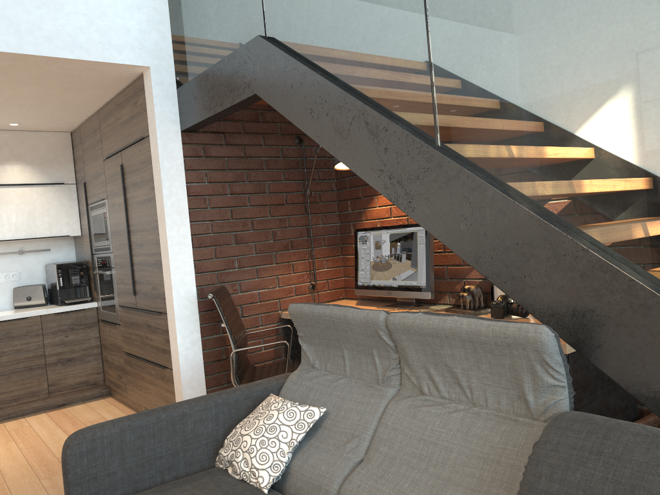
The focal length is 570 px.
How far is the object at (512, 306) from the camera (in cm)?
299.1
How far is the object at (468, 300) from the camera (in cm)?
327.2
